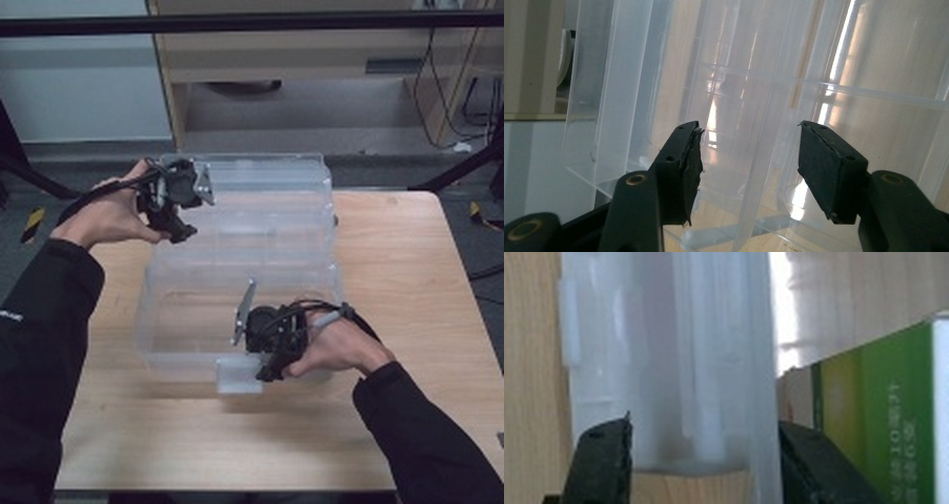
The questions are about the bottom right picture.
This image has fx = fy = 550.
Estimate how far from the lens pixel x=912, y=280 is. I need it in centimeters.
Pixel x=912, y=280 has a depth from the camera of 18.7 cm.
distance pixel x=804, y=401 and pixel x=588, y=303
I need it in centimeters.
A string stretched from pixel x=804, y=401 to pixel x=588, y=303 would measure 7.0 cm.
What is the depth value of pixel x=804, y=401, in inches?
Measured from the camera, pixel x=804, y=401 is 6.3 in away.
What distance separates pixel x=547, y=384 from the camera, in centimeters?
The estimated depth of pixel x=547, y=384 from the camera is 17.1 cm.
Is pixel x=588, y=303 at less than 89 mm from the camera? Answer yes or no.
No.
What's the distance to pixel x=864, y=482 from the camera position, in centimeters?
Seen from the camera, pixel x=864, y=482 lies at a depth of 8.0 cm.
